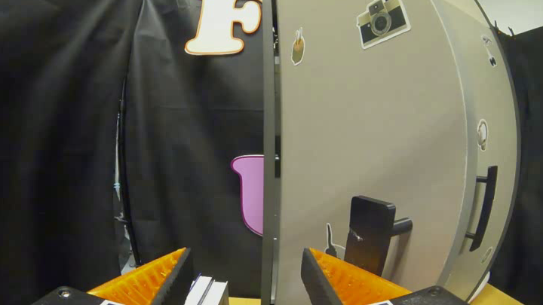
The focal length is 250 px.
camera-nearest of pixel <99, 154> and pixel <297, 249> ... pixel <297, 249>
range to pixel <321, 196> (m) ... 0.231
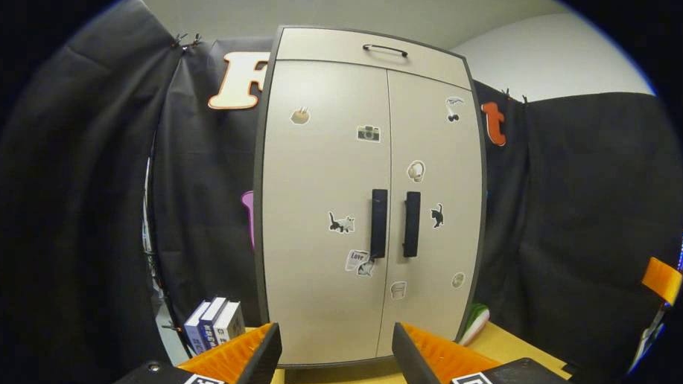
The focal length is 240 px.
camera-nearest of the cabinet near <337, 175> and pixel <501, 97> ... cabinet near <337, 175>
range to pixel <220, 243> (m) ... 0.705
